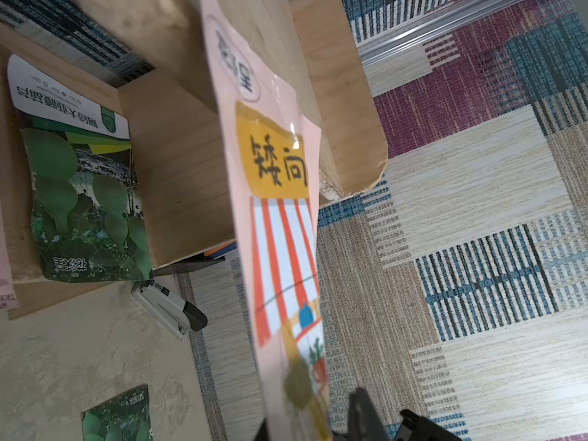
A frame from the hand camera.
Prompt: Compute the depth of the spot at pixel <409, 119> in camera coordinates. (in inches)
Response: approximately 24.7 inches

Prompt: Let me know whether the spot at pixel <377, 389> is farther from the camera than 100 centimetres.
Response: no

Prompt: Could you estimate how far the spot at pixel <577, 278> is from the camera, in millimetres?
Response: approximately 504 millimetres

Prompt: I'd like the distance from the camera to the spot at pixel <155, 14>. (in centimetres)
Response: approximately 6.6 centimetres

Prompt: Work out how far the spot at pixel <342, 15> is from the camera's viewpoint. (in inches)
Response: approximately 12.3 inches

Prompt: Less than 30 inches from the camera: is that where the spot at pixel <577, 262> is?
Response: yes

